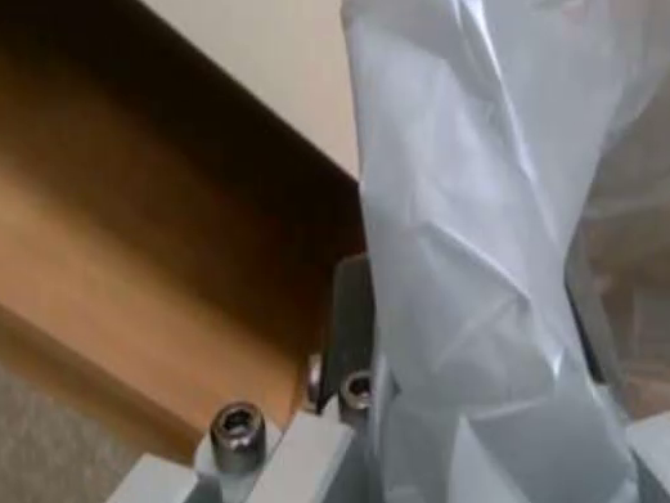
How far off is the spot at 238,317 from whoever took this picture? [inches] Answer in a sentence. It's about 20.9 in away.
Depth of the wooden shelf at pixel 17,196 from the viewer? [inches] Answer in a sentence. I'd say 18.5 in.
Quick one: depth of the spot at 244,223? [inches] Tell me briefly. 23.0 in from the camera.
Which one is closer to the lens, the spot at 275,23 or the spot at 152,281, in this image? Tell me briefly. the spot at 275,23
How much distance separates the camera from the spot at 4,476? [inches] Answer in a sentence. That's 17.7 in.
Estimate the distance between the camera and the spot at 140,282. [inches] Answer in a sentence. The spot at 140,282 sits about 19.4 in away.
